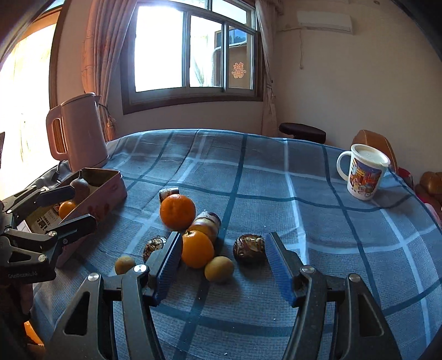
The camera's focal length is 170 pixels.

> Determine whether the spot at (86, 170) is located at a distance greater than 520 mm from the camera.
no
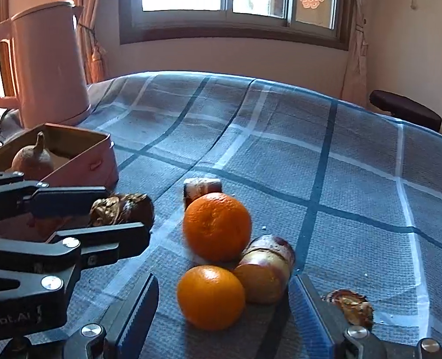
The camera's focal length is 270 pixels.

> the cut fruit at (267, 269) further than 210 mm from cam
no
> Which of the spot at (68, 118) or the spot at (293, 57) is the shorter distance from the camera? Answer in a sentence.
The nearer to the camera, of the spot at (68, 118) and the spot at (293, 57), is the spot at (68, 118).
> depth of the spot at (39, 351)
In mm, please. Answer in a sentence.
As far as I can tell, the spot at (39, 351) is 58 mm from the camera.
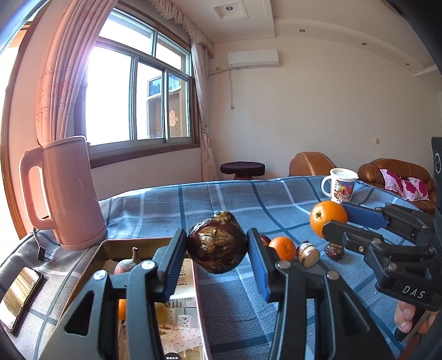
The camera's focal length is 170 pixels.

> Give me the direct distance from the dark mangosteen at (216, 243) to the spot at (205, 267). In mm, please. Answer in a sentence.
The real-world distance between the dark mangosteen at (216, 243) and the spot at (205, 267) is approximately 20 mm.
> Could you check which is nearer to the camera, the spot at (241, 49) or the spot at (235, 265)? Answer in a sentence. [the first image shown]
Of the two, the spot at (241, 49) and the spot at (235, 265), the one nearest the camera is the spot at (235, 265).
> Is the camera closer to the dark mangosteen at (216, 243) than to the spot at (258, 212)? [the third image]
yes
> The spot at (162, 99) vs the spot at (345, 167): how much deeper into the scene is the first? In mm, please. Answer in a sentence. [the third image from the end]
Along the optical axis, the spot at (162, 99) is offset behind the spot at (345, 167) by 839 mm.
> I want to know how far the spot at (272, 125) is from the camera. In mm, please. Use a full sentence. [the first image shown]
The camera's distance to the spot at (272, 125) comes out to 2221 mm.
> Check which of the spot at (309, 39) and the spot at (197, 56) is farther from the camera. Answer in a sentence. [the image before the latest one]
Looking at the spot at (309, 39) and the spot at (197, 56), the one further back is the spot at (309, 39).
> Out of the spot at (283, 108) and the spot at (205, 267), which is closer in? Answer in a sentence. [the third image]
Of the spot at (283, 108) and the spot at (205, 267), the camera is closer to the spot at (205, 267).
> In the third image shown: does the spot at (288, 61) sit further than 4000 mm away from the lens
no
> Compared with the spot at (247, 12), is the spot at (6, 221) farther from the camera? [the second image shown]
no
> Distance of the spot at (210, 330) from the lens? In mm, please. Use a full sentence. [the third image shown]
The camera's distance to the spot at (210, 330) comes out to 135 mm.
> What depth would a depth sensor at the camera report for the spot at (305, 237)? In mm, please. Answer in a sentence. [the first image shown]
The estimated depth of the spot at (305, 237) from the camera is 192 mm.
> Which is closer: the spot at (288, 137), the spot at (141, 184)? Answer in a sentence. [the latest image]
Of the spot at (288, 137) and the spot at (141, 184), the one in front from the camera's view is the spot at (141, 184).
